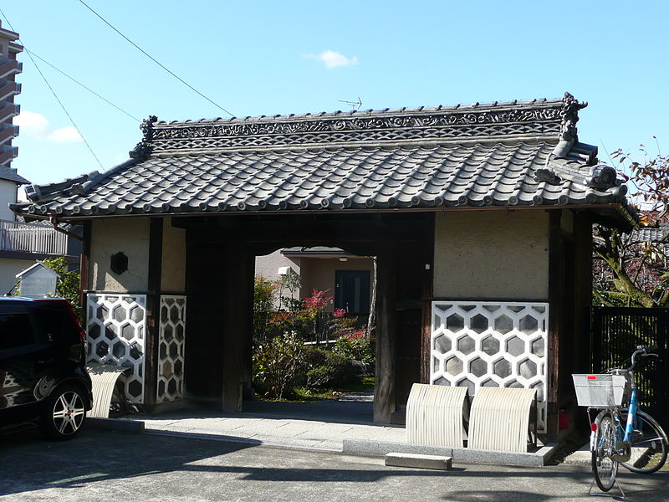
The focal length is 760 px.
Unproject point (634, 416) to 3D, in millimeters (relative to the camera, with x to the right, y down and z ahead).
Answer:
(3104, 1710, 7898)

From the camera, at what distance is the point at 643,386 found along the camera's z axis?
33.5 ft

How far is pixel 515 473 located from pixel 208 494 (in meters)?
3.18

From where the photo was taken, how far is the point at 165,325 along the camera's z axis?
11.5 m

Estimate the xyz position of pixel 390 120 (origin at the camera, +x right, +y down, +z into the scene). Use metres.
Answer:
(0.88, -2.03, 11.84)

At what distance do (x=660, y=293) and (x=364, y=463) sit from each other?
26.4ft

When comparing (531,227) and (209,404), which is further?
(209,404)

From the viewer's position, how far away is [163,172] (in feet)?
38.7

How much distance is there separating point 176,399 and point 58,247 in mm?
22269

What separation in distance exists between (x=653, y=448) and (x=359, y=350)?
11.5 m

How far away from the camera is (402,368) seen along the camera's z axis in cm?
1085

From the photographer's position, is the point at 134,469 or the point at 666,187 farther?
the point at 666,187

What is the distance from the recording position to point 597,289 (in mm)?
14781

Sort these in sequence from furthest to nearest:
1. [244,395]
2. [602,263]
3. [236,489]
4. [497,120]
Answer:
1. [602,263]
2. [244,395]
3. [497,120]
4. [236,489]

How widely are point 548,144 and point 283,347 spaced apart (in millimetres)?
6668

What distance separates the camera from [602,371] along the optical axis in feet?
35.0

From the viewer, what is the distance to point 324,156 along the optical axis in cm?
1169

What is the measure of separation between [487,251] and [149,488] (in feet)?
16.2

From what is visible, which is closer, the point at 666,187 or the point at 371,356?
the point at 666,187

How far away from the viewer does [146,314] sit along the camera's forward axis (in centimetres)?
1120

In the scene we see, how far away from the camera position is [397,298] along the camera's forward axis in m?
10.8

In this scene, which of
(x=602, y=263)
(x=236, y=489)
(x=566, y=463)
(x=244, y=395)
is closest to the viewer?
(x=236, y=489)

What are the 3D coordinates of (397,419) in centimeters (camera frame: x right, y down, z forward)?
(88, 234, 1061)
